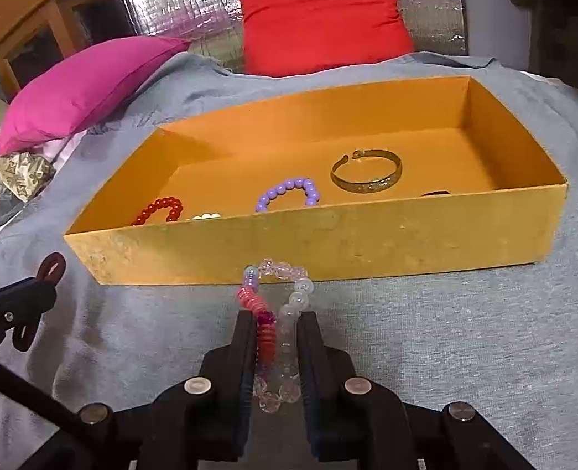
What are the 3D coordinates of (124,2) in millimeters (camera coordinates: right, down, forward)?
(-511, -740, 799)

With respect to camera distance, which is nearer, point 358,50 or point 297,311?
point 297,311

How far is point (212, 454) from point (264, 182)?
0.286m

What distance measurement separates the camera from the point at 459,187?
25.3 cm

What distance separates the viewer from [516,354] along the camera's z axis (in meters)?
0.149

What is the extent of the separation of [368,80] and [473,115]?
25.7 centimetres

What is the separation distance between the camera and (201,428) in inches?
2.64

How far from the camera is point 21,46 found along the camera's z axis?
2.326 feet

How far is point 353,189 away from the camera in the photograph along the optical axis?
0.897 feet

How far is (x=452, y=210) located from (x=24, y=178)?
2.605ft

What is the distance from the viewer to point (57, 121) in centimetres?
44.3

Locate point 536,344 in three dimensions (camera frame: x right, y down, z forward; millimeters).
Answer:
(141, 62, 148)

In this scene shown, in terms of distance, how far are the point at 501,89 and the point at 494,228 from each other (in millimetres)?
335

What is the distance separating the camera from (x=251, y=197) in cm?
31.6

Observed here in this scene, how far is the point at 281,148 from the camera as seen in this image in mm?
373

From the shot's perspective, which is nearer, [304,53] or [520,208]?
[520,208]

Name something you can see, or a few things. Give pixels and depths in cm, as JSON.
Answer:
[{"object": "orange box", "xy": [322, 241], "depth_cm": 19.6}]
